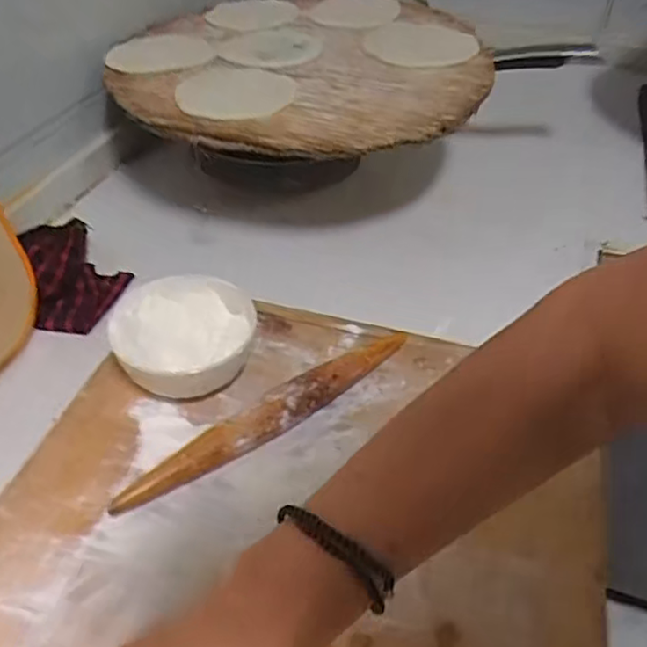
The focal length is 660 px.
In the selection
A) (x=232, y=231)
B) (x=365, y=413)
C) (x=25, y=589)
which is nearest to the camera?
(x=25, y=589)

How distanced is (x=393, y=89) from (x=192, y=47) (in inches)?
10.95

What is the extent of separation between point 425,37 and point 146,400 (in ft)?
1.798

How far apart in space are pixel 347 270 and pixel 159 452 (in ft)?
1.147

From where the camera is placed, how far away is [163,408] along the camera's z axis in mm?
502

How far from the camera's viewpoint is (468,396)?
0.295m

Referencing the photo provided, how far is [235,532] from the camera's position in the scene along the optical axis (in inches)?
16.93

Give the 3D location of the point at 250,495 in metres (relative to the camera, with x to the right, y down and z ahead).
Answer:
(-0.049, 0.117, 0.448)

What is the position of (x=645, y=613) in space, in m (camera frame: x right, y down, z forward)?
(0.568, 0.511, 1.189)

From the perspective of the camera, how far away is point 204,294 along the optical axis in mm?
545

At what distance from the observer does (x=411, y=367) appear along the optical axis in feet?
1.812

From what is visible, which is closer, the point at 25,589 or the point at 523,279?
the point at 25,589

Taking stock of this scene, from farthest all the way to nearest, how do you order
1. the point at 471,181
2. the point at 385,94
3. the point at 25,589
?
the point at 471,181
the point at 385,94
the point at 25,589

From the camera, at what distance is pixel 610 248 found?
28.87 inches

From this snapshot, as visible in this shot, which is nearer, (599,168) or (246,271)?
(246,271)

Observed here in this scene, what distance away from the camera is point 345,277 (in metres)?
0.759

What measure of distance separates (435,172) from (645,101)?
0.374m

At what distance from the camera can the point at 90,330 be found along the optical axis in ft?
1.961

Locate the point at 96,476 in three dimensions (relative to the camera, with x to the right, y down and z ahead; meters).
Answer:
(-0.159, 0.107, 0.459)

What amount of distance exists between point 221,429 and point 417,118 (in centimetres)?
36.3

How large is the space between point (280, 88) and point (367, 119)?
0.468 ft

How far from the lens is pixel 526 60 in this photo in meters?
0.776

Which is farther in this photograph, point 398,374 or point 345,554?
point 398,374
